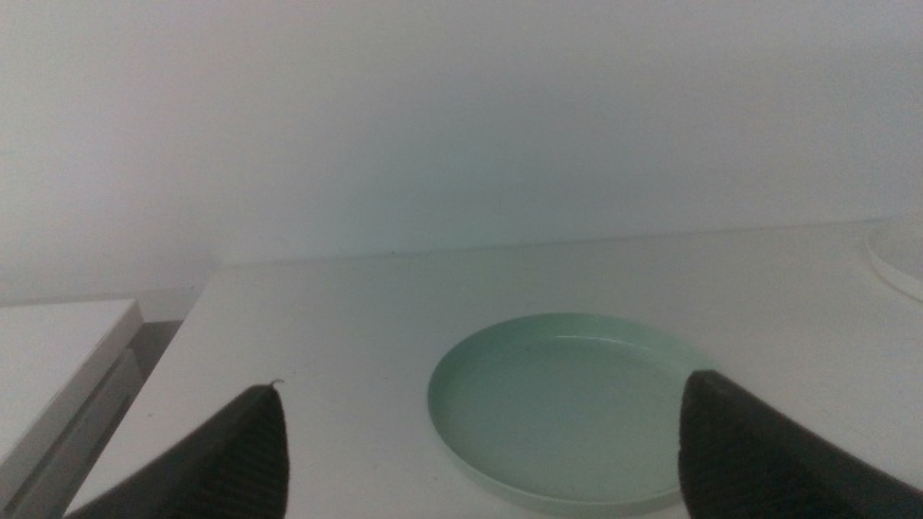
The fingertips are 18.4cm off the work surface.
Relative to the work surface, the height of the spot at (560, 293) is 0.0cm.
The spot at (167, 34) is 22.1cm above the work surface.
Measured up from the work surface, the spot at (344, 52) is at 19.8cm.
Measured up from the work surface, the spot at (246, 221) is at 5.1cm.
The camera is 26.1cm above the work surface.
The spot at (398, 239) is 2.0cm above the work surface.
